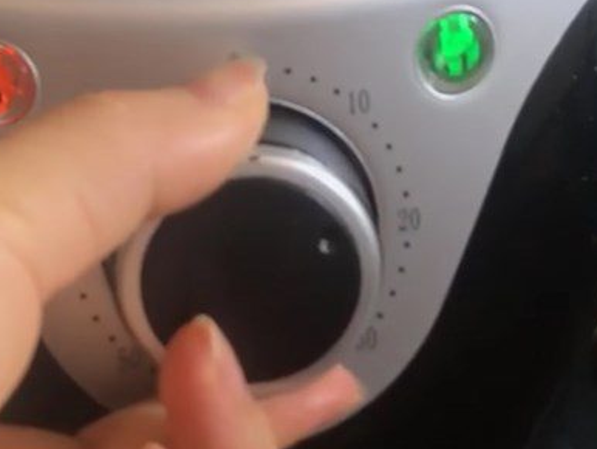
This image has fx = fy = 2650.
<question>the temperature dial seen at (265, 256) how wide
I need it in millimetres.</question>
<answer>Probably around 47 millimetres.</answer>
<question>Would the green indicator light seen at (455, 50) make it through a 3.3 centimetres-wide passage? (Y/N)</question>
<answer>Y</answer>
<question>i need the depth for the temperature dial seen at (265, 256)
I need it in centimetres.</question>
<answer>45.2 centimetres, roughly.</answer>
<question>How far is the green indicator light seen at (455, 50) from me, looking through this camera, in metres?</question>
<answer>Its depth is about 0.448 metres.</answer>
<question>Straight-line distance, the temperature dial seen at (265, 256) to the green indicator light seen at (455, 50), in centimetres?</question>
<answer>The distance is about 4.7 centimetres.</answer>
